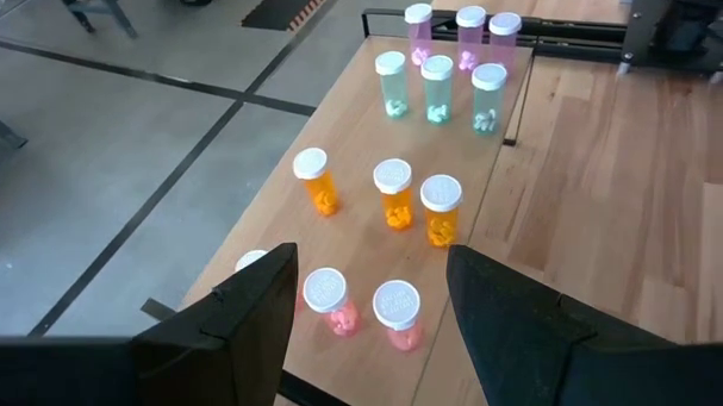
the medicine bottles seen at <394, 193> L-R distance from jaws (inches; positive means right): 1
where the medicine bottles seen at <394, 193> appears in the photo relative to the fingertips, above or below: above
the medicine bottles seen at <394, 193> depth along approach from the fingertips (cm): 16
